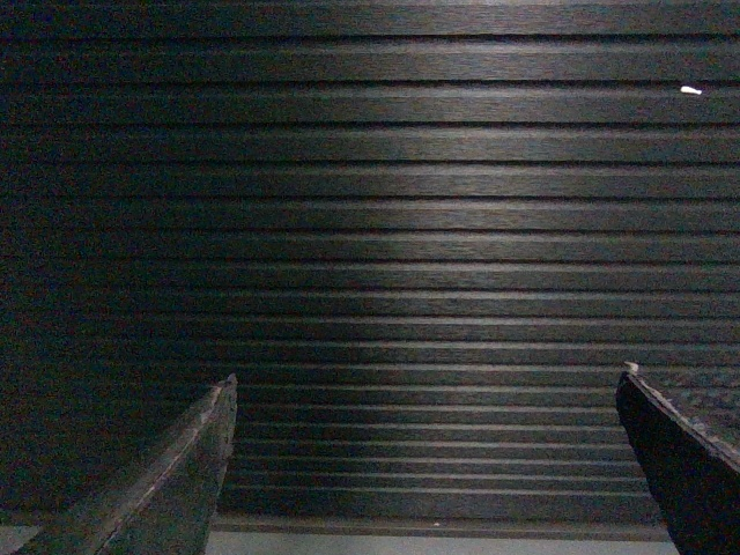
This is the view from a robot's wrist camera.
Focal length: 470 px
The forward offset of the small bright fleck at pixel (x=690, y=89) from the gripper's fingertips along the gripper's axis is two hundred nine millimetres.
In the tool frame, the small bright fleck at pixel (x=690, y=89)'s up/down displacement from the approach line is thirty-six millimetres up.
In the left-right direction, the small bright fleck at pixel (x=690, y=89) is displaced from the claw by one hundred sixty-four millimetres right.
